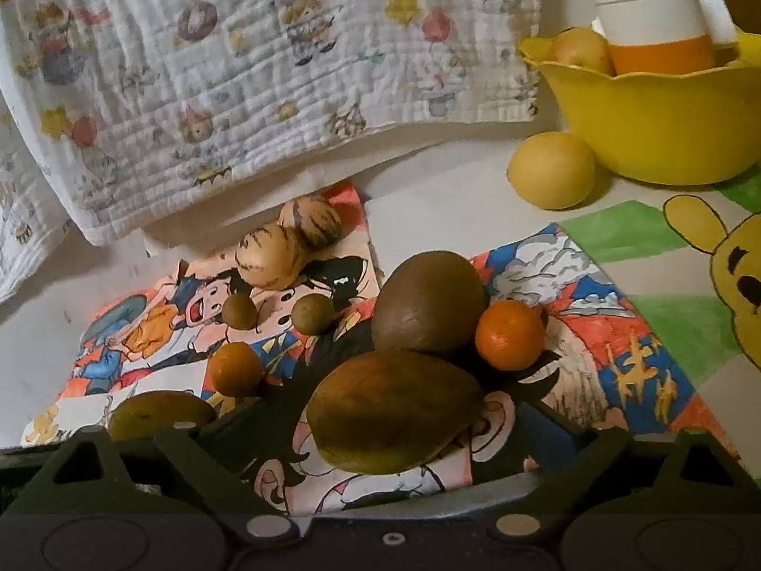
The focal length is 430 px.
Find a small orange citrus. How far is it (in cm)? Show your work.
Pixel: (510, 334)
Edge pixels: (495, 368), (525, 305)
Size in pixels = √((525 − 495)² + (368 − 305)²) = 70 px
True size ≈ 3.2 cm
Distance = focal length × true size / size in pixels = 430 × 3.2 / 70 = 19.7 cm
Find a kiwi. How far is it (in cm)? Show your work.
Pixel: (311, 313)
Edge pixels: (291, 314), (334, 314)
Size in pixels = 334 − 291 = 43 px
True size ≈ 2.8 cm
Distance = focal length × true size / size in pixels = 430 × 2.8 / 43 = 28.0 cm
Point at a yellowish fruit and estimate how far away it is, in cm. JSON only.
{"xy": [552, 169], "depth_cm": 25.8}
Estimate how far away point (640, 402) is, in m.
0.153
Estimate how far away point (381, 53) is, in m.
0.294
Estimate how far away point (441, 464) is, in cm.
17.4
